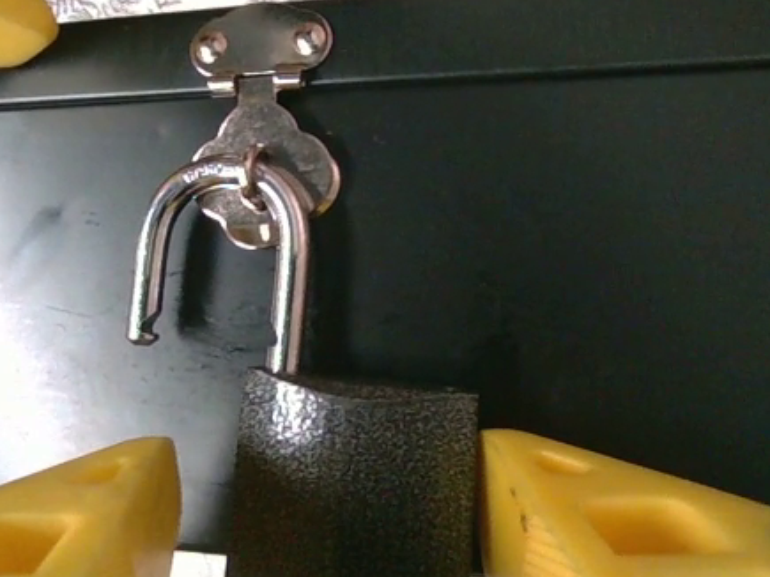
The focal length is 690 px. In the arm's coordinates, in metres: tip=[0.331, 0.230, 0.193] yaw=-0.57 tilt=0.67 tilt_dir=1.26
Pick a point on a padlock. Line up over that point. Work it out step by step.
Padlock: pixel (356, 496)
Spot straight below the gripper: (325, 466)
Error right in the picture ≈ 0.006 m
Error up in the picture ≈ -0.001 m
Picture right, in the arm's axes = (cos(yaw), sin(yaw)) = (cos(-0.57), sin(-0.57)) = (0.842, -0.540)
Picture up, in the arm's axes = (-sin(yaw), cos(yaw)) = (0.540, 0.842)
Move = error right × picture right + error up × picture up = 0.006 × (0.842, -0.540) + (-0.001) × (0.540, 0.842) = (0.005, -0.004) m
Target = tip + move = (0.331, 0.230) + (0.005, -0.004) = (0.336, 0.226) m
Length of the move = √(0.005² + (-0.004)²) = 0.006 m
Already lined up (within 0.02 m)? 0.006 < 0.02, so yes
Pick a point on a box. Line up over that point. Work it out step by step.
Box: pixel (631, 222)
Spot straight below the gripper: (325, 466)
Error right in the picture ≈ 0.042 m
Error up in the picture ≈ 0.032 m
Picture right, in the arm's axes = (cos(yaw), sin(yaw)) = (cos(-0.57), sin(-0.57)) = (0.842, -0.540)
Picture up, in the arm's axes = (-sin(yaw), cos(yaw)) = (0.540, 0.842)
Move = error right × picture right + error up × picture up = 0.042 × (0.842, -0.540) + 0.032 × (0.540, 0.842) = (0.053, 0.004) m
Target = tip + move = (0.331, 0.230) + (0.053, 0.004) = (0.384, 0.234) m
Length of the move = √(0.053² + 0.004²) = 0.053 m
Already lined up (within 0.02 m)? 0.053 ≥ 0.02, so no
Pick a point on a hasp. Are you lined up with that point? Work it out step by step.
Hasp: pixel (262, 43)
Spot straight below the gripper: (325, 466)
Error right in the picture ≈ -0.009 m
Error up in the picture ≈ 0.062 m
Picture right, in the arm's axes = (cos(yaw), sin(yaw)) = (cos(-0.57), sin(-0.57)) = (0.842, -0.540)
Picture up, in the arm's axes = (-sin(yaw), cos(yaw)) = (0.540, 0.842)
Move = error right × picture right + error up × picture up = -0.009 × (0.842, -0.540) + 0.062 × (0.540, 0.842) = (0.026, 0.057) m
Target = tip + move = (0.331, 0.230) + (0.026, 0.057) = (0.357, 0.287) m
Length of the move = √(0.026² + 0.057²) = 0.063 m
Lined up (within 0.02 m)? 0.063 ≥ 0.02, so no
